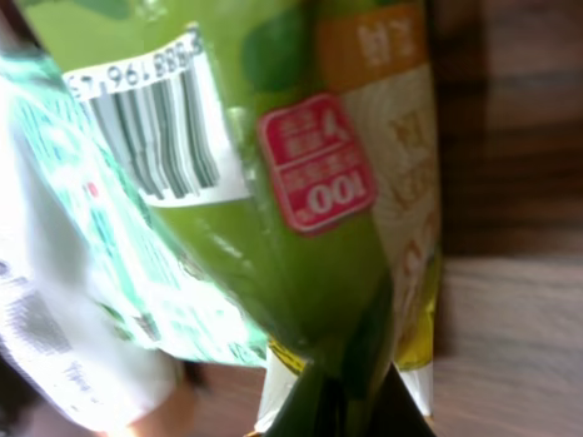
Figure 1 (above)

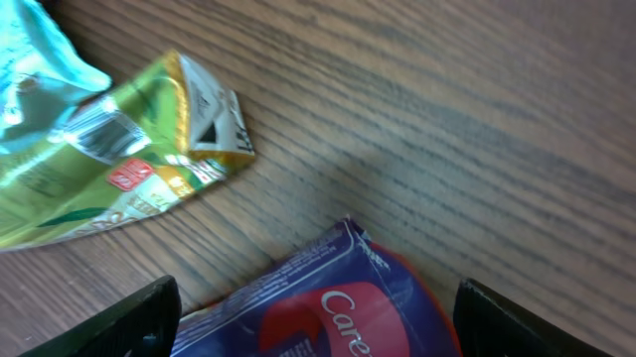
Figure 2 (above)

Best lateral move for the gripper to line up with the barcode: left.
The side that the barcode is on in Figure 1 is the left.
